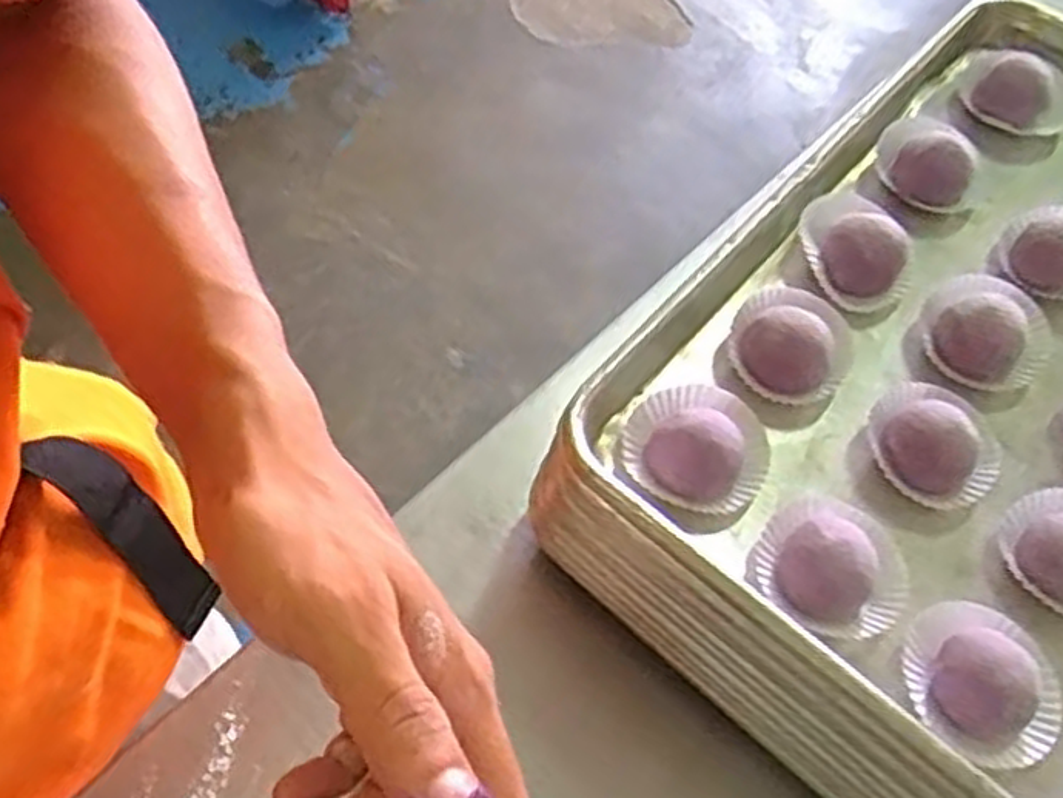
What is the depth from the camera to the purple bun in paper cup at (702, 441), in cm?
41.5
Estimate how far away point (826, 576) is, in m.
0.377
